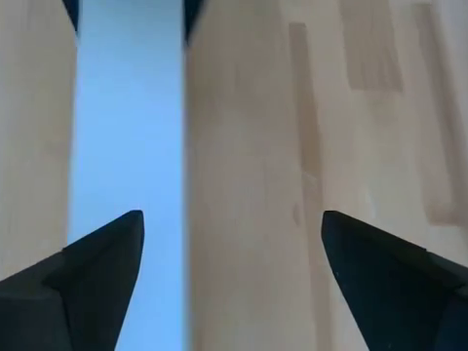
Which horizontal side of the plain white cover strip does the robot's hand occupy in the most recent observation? right
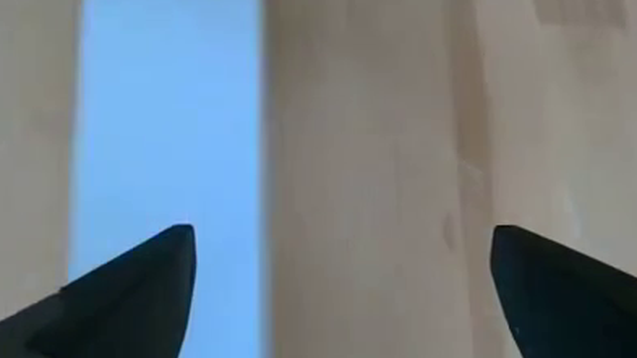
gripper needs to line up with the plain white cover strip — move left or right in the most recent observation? left
